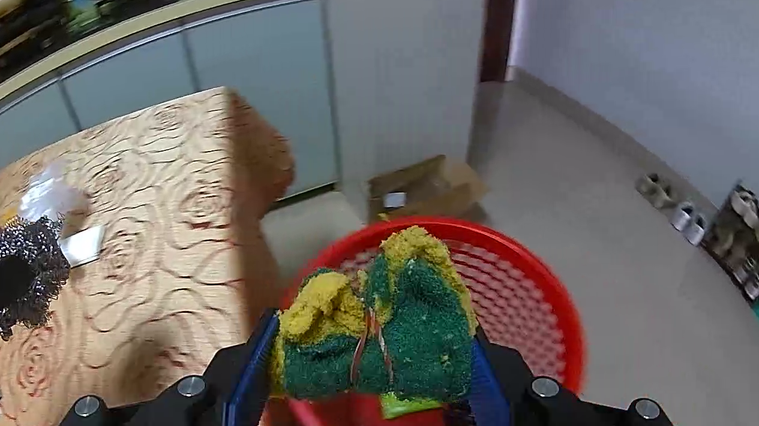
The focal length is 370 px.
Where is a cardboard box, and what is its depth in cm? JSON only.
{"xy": [440, 186], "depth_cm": 102.9}
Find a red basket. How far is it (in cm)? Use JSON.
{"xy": [523, 307], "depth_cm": 27.7}
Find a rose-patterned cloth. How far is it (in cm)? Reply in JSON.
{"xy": [180, 180], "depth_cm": 34.3}
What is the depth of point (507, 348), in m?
0.091
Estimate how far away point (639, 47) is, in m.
1.208
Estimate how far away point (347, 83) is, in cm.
94.7
